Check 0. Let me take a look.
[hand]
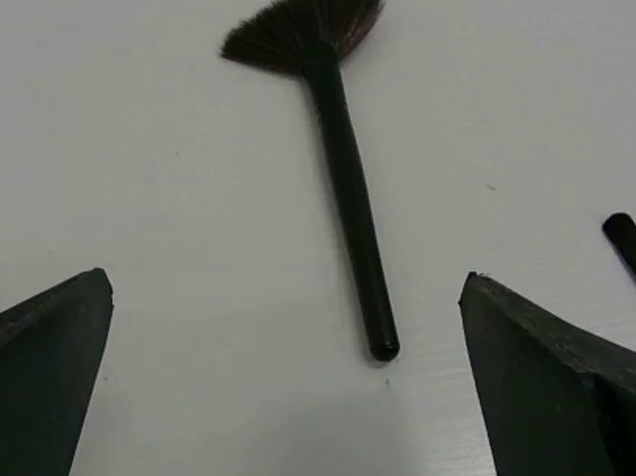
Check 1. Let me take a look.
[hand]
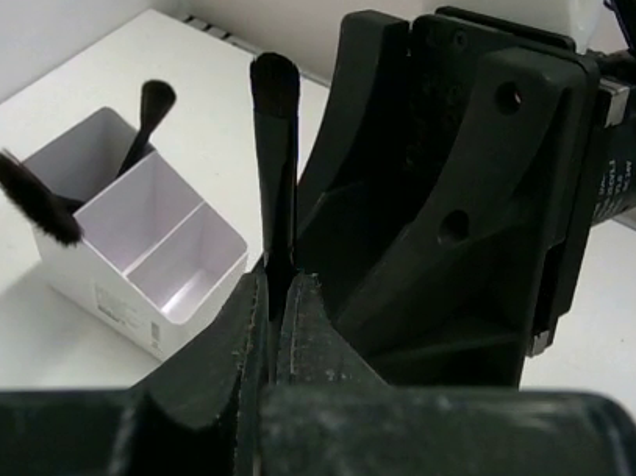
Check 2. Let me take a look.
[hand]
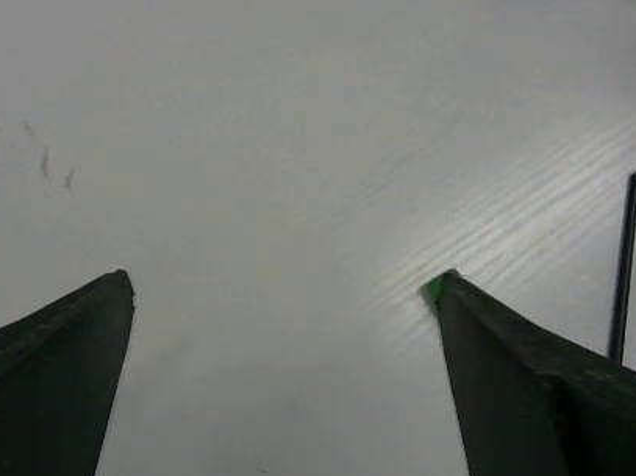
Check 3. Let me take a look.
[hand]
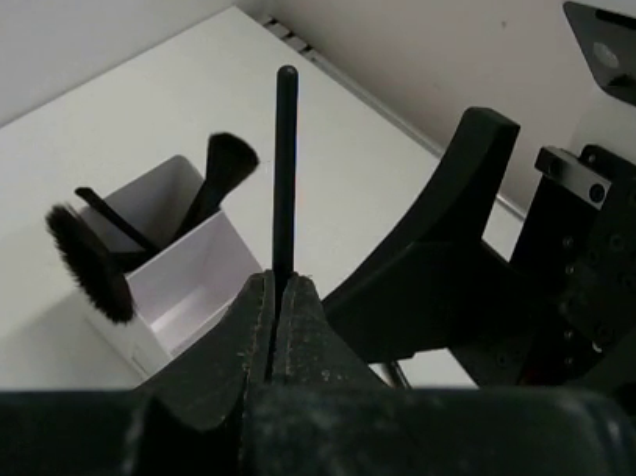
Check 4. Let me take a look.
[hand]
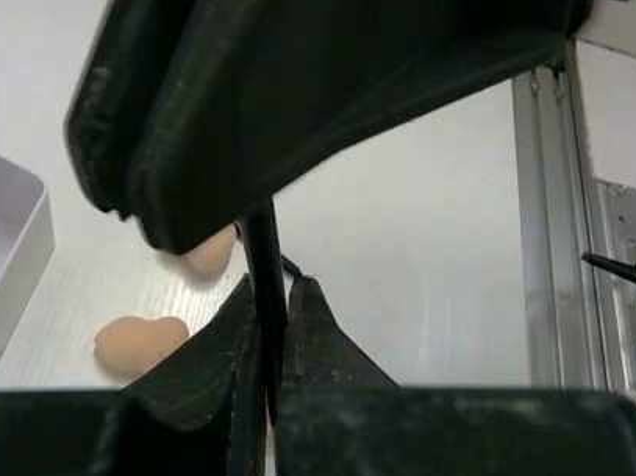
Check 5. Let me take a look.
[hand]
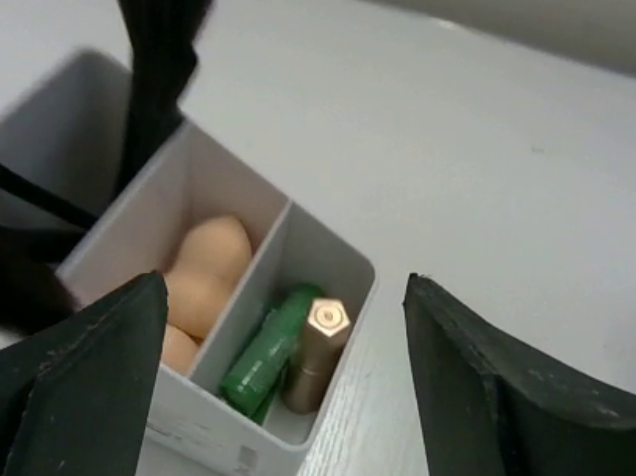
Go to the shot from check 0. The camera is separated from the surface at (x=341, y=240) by 24.2 centimetres.
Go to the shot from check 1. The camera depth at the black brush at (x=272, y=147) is 11.9 centimetres.
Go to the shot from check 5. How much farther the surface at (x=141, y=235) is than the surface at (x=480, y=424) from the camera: 16.3 centimetres.
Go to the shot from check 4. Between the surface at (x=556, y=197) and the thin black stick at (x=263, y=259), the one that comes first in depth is the thin black stick at (x=263, y=259).
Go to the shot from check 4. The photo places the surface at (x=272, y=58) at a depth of 6.7 centimetres.
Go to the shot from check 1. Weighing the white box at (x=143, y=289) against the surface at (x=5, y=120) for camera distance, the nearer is the white box at (x=143, y=289).
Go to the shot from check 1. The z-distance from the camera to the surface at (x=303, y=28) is 78.5 centimetres.
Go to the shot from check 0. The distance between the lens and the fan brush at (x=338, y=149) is 25.1 centimetres.
